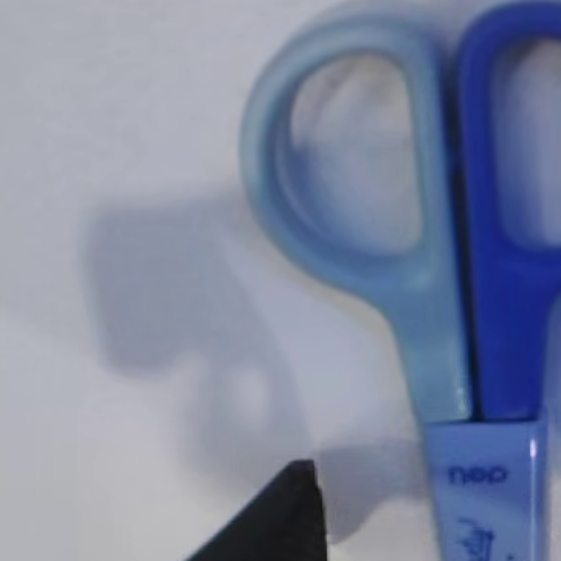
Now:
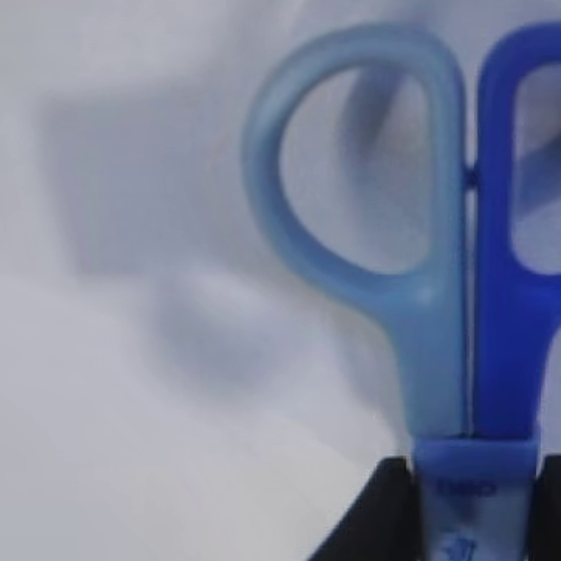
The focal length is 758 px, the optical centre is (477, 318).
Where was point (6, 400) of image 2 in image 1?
out of view
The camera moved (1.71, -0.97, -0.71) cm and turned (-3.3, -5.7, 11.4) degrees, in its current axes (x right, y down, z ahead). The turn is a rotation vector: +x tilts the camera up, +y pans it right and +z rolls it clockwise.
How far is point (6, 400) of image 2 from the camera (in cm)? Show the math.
In image 1: out of view, so can't triangulate
Depth ≈ 12.9 cm
